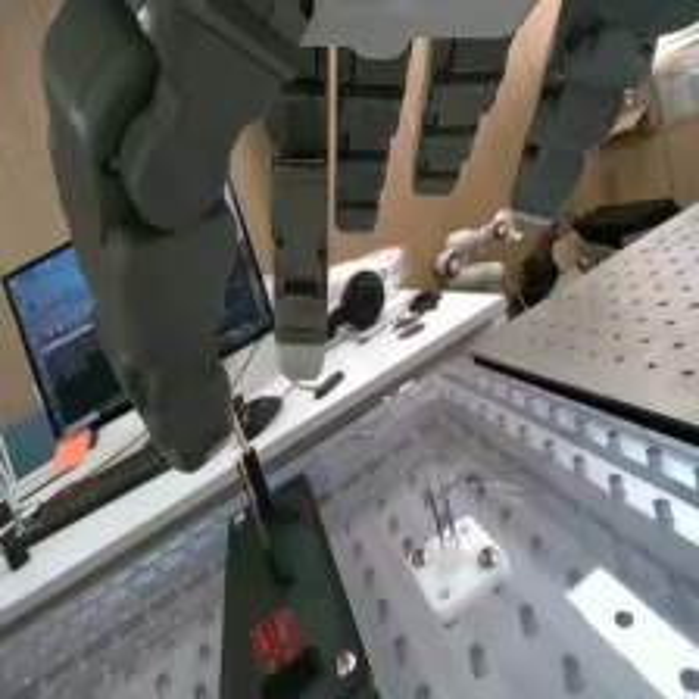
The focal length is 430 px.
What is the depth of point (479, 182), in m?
2.994
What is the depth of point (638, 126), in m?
2.642
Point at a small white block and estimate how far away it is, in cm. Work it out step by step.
Position in the image: (457, 572)
Edge pixels: (423, 594), (490, 538)
Span in pixels = √((490 − 423)² + (594 − 538)²) = 87 px
Physical span ≈ 3.9 cm
Depth = focal length × physical span ÷ span in pixels = 430 × 3.9 ÷ 87 = 19.3 cm
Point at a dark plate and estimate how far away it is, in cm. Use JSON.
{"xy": [319, 547], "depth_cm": 26.7}
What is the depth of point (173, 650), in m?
0.261
